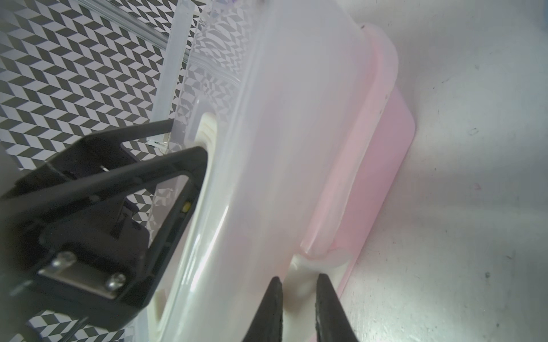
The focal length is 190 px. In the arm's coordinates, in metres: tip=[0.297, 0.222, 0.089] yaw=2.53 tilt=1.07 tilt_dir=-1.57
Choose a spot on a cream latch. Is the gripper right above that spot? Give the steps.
Cream latch: pixel (308, 268)
Going straight down, the gripper lands at: (362, 272)
Error right in the image ≈ 0.014 m (measured in the arm's xy plane; from this camera angle, the point appears left of the landing spot)
Error up in the image ≈ 0.009 m
Image right, in the arm's axes = (cos(yaw), sin(yaw)) = (cos(2.53), sin(2.53)) = (-0.819, 0.574)
Image up, in the arm's axes = (-sin(yaw), cos(yaw)) = (-0.574, -0.819)
Move = error right × image right + error up × image up = 0.014 × (-0.819, 0.574) + 0.009 × (-0.574, -0.819) = (-0.017, 0.001) m
Goal = tip + move = (0.297, 0.222) + (-0.017, 0.001) = (0.280, 0.223) m
Distance to move = √((-0.017)² + 0.001²) = 0.017 m
Lined up (within 0.02 m)? 0.017 < 0.02, so yes
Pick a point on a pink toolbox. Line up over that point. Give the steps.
Pink toolbox: pixel (383, 183)
Going straight down, the gripper lands at: (362, 272)
Error right in the image ≈ 0.028 m
Error up in the image ≈ 0.059 m
Image right, in the arm's axes = (cos(yaw), sin(yaw)) = (cos(2.53), sin(2.53)) = (-0.819, 0.574)
Image up, in the arm's axes = (-sin(yaw), cos(yaw)) = (-0.574, -0.819)
Move = error right × image right + error up × image up = 0.028 × (-0.819, 0.574) + 0.059 × (-0.574, -0.819) = (-0.057, -0.032) m
Goal = tip + move = (0.297, 0.222) + (-0.057, -0.032) = (0.240, 0.190) m
Distance to move = √((-0.057)² + (-0.032)²) = 0.065 m
Lined up before moving (within 0.02 m)? 0.065 ≥ 0.02, so no
